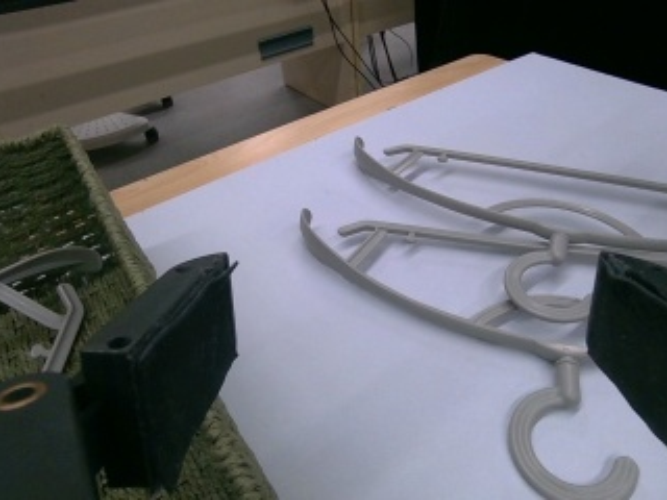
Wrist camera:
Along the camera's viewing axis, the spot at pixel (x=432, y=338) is 0.29 metres out.
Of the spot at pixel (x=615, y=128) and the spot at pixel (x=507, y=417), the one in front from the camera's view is the spot at pixel (x=507, y=417).
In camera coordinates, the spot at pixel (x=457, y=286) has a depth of 0.33 metres.
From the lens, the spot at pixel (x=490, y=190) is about 0.41 metres away.
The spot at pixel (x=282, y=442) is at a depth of 0.25 metres.
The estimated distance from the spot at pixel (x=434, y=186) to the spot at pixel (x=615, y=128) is 0.23 metres.
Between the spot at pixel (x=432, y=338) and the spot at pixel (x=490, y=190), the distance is 0.18 metres.
